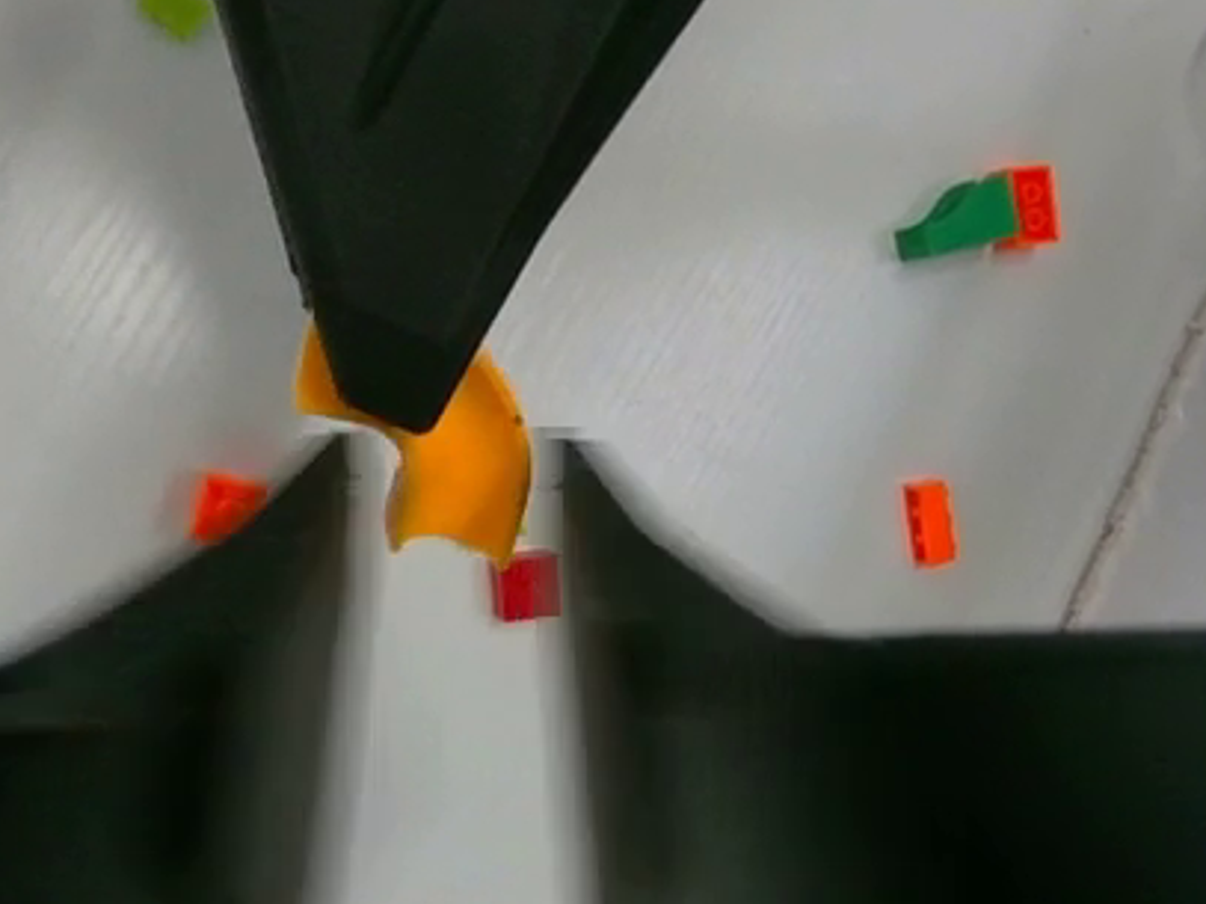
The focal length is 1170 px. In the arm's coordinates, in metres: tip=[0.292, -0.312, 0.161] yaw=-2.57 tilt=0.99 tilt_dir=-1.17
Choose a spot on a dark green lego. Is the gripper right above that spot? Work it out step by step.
Dark green lego: at (976, 214)
Spot straight below the gripper: (450, 465)
Error right in the image ≈ 0.188 m
Error up in the image ≈ 0.067 m
Image right, in the arm's axes = (cos(yaw), sin(yaw)) = (cos(-2.57), sin(-2.57)) = (-0.841, -0.541)
Image up, in the arm's axes = (-sin(yaw), cos(yaw)) = (0.541, -0.841)
Move = error right × image right + error up × image up = 0.188 × (-0.841, -0.541) + 0.067 × (0.541, -0.841) = (-0.122, -0.158) m
New position = tip + move = (0.292, -0.312) + (-0.122, -0.158) = (0.170, -0.470) m
Distance to move = √((-0.122)² + (-0.158)²) = 0.200 m
Lined up (within 0.02 m)? 0.200 ≥ 0.02, so no
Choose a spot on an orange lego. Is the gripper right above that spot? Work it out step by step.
Orange lego: at (928, 505)
Spot straight below the gripper: (450, 465)
Error right in the image ≈ 0.175 m
Error up in the image ≈ -0.018 m
Image right, in the arm's axes = (cos(yaw), sin(yaw)) = (cos(-2.57), sin(-2.57)) = (-0.841, -0.541)
Image up, in the arm's axes = (-sin(yaw), cos(yaw)) = (0.541, -0.841)
Move = error right × image right + error up × image up = 0.175 × (-0.841, -0.541) + (-0.018) × (0.541, -0.841) = (-0.157, -0.080) m
New position = tip + move = (0.292, -0.312) + (-0.157, -0.080) = (0.135, -0.392) m
Distance to move = √((-0.157)² + (-0.080)²) = 0.176 m
Lined up (within 0.02 m)? 0.176 ≥ 0.02, so no
